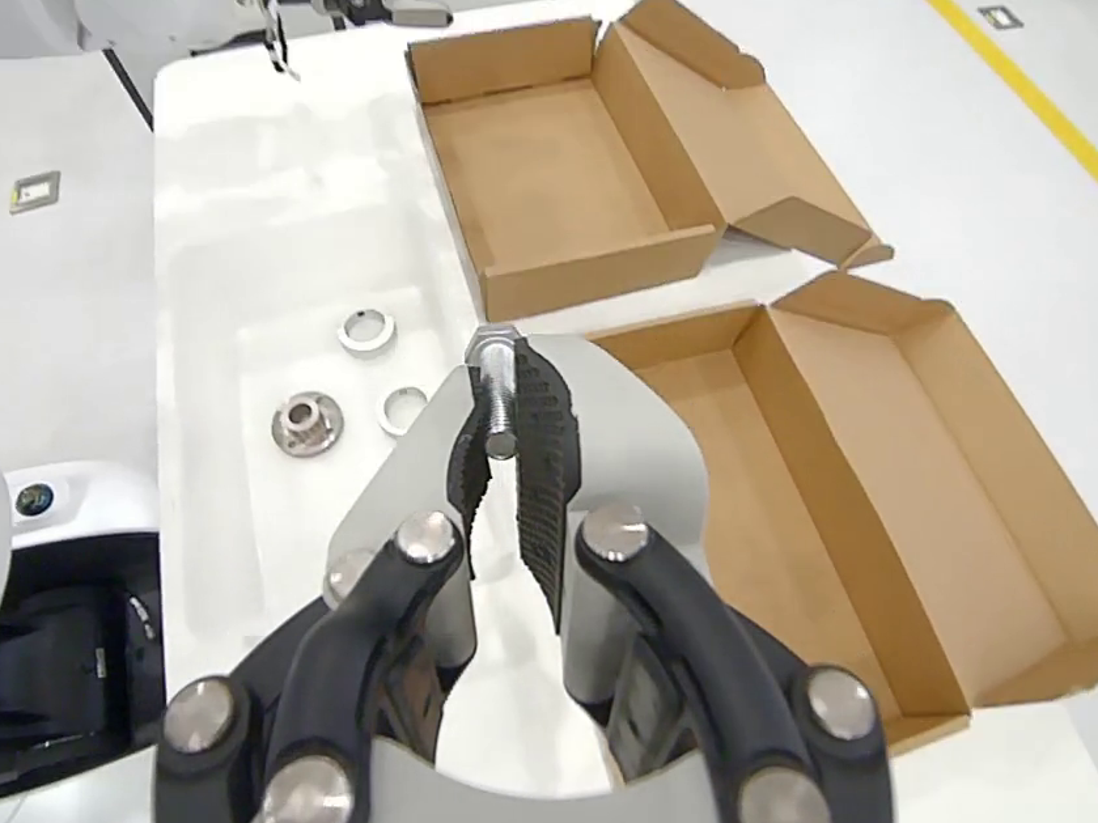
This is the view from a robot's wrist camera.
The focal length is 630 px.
1. Looking at the metal flanged bushing @ <304, 423>, how wide is it, in inches? Roughly is fine. Number only.
2
2. How far is the metal flanged bushing @ <304, 423> from me, looking through this camera, in inches? Roughly is fine. Number only.
20
